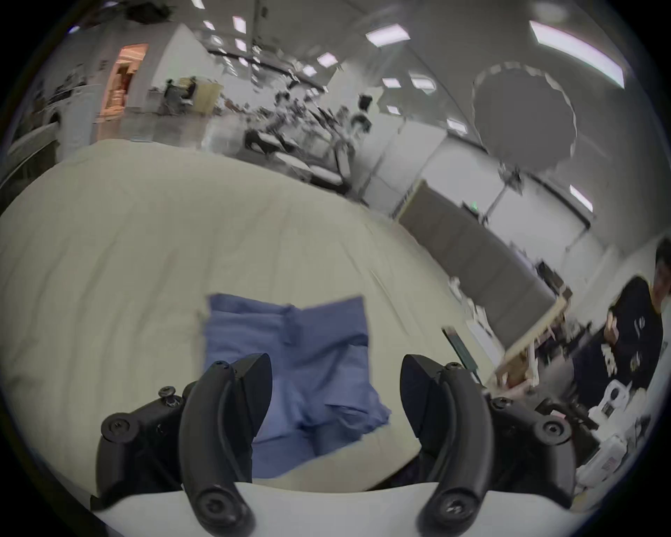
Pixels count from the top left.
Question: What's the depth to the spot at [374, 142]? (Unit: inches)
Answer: 136.0 in

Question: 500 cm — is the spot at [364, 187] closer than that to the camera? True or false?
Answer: true

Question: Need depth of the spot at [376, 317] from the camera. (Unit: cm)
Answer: 42.1 cm

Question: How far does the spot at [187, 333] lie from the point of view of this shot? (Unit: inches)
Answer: 7.7 in

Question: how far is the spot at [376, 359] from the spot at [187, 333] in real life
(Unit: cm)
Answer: 30.1 cm

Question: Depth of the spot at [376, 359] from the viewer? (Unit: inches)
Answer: 12.9 in

